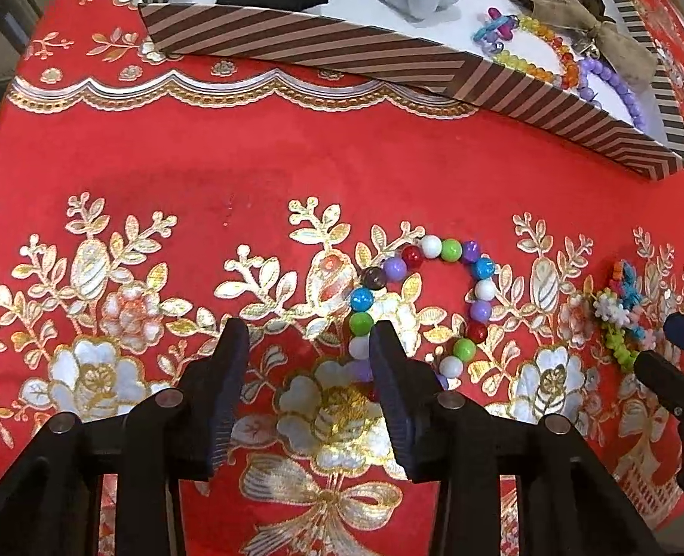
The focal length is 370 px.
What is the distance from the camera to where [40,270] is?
12.5 cm

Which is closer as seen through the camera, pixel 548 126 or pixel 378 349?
pixel 378 349

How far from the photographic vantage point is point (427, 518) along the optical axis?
0.14m

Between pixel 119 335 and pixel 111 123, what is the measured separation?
0.324 feet

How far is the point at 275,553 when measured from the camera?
0.423 ft

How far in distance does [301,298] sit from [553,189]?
0.14 m

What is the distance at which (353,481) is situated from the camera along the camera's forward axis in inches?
5.42

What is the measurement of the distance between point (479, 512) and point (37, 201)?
0.20m

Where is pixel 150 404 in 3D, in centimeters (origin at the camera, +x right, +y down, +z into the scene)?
(-4.4, 3.1, 7.4)

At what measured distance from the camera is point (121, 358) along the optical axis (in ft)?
0.42

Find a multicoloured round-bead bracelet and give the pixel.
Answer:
(425, 301)

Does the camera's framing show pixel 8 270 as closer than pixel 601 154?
Yes

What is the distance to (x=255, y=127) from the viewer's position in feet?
0.49

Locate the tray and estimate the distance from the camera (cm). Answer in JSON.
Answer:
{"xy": [312, 44], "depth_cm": 13.5}

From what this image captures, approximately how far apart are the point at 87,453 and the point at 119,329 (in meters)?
0.08

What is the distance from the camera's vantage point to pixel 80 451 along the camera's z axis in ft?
0.20

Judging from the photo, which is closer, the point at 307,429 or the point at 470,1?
the point at 307,429

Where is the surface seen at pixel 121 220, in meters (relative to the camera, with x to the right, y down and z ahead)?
(-0.093, -0.023, 0.135)

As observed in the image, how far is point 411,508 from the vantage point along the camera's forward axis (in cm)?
14.0
